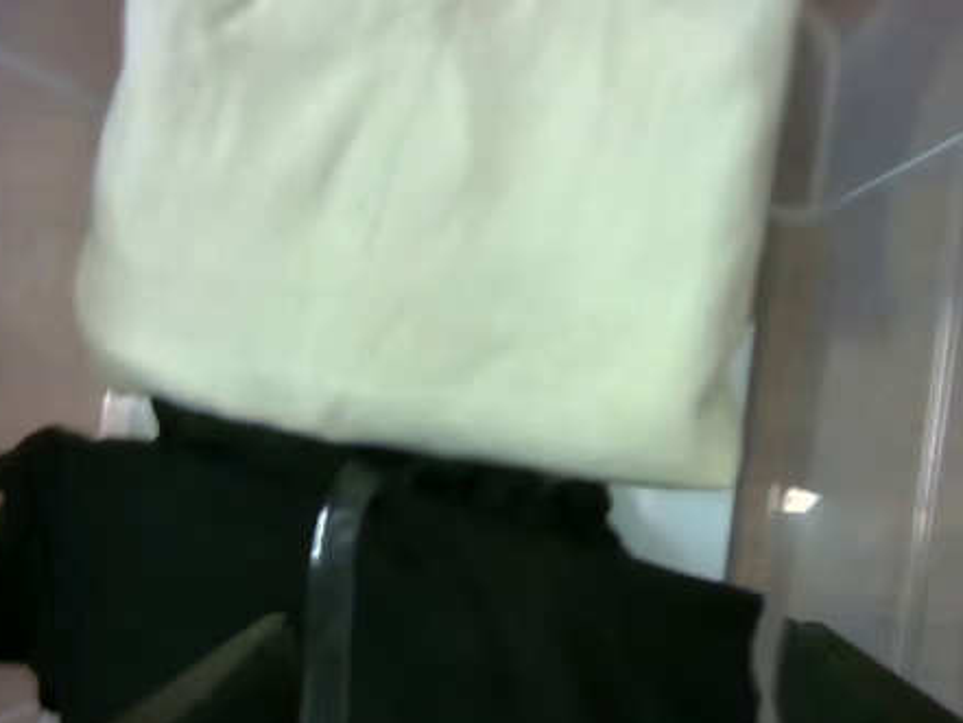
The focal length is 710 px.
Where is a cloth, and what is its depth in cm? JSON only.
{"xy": [426, 221], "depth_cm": 18.8}
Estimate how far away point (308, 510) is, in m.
0.19
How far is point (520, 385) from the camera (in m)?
0.18
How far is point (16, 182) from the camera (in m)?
0.26
